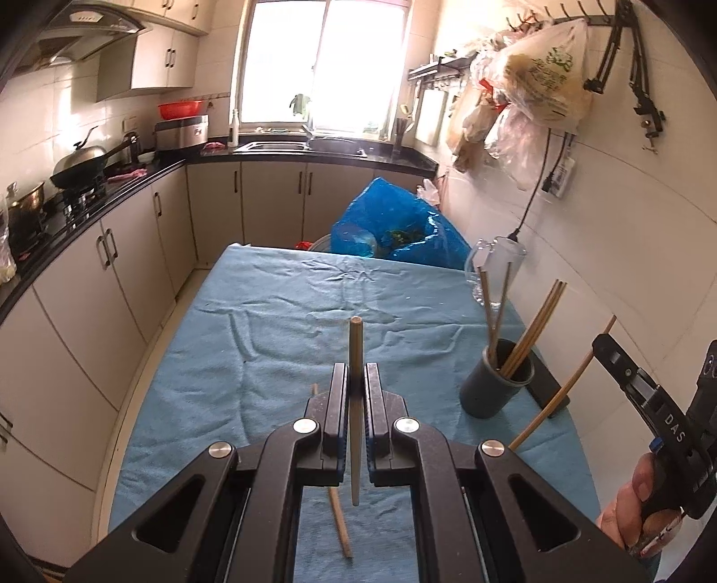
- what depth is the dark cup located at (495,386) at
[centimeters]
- The camera is 31.4 cm from the dark cup located at (495,386).
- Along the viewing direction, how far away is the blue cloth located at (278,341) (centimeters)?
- The blue cloth located at (278,341) sits about 42.3 cm away.
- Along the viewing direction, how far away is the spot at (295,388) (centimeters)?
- It's roughly 36.4 cm from the lens.
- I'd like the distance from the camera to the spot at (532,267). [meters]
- 0.673 m from the camera.
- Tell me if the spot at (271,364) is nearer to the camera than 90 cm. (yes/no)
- yes
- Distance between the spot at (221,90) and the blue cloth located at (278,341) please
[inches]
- Straight line: 78.1 in.
